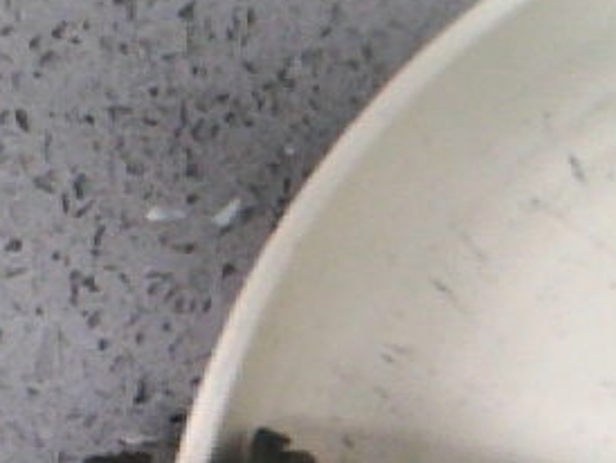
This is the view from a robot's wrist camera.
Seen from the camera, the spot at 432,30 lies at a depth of 14.6 cm.
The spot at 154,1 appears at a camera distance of 14.7 cm.
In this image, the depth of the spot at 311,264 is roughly 13.7 cm.
